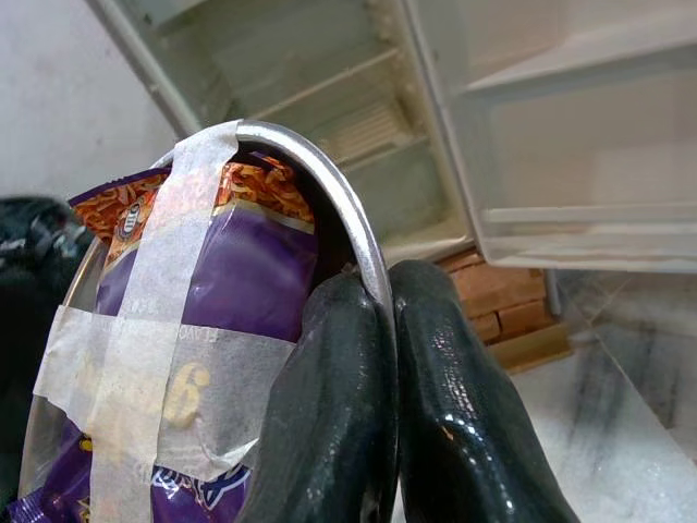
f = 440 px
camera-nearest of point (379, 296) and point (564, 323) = point (379, 296)
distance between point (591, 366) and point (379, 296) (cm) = 93.1
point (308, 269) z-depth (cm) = 12.0
